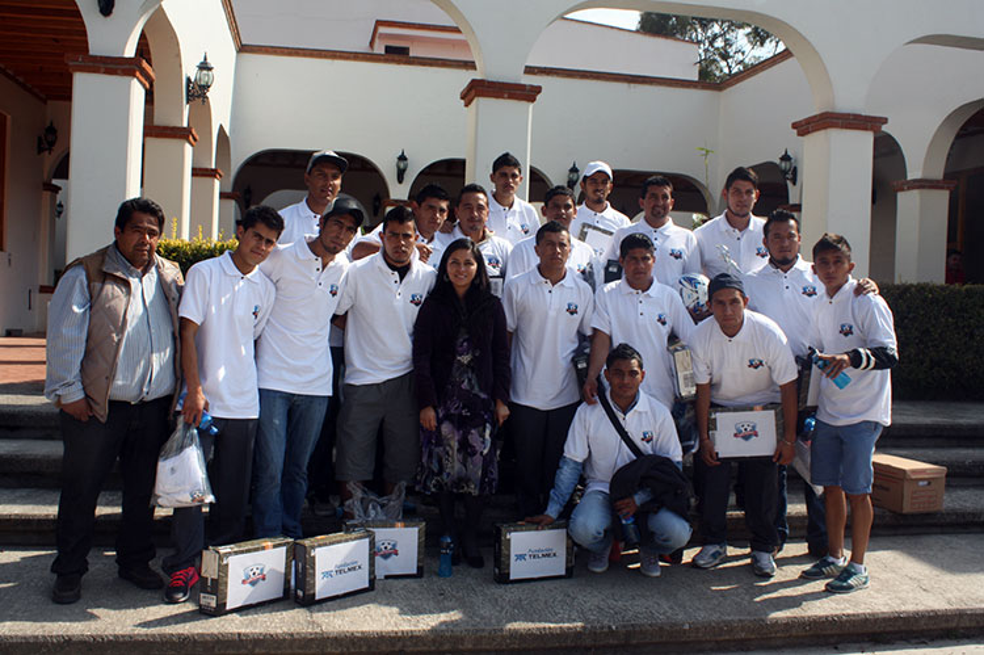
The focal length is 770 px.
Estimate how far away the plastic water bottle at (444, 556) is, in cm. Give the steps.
Edges: (447, 535), (444, 577)
True size ≈ 21.6 cm
Size in pixels = √((447 - 444)² + (577 - 535)²) = 42 px
Distance from the camera = focal length · true size / size in pixels = 770 · 21.6 / 42 = 396.0 cm
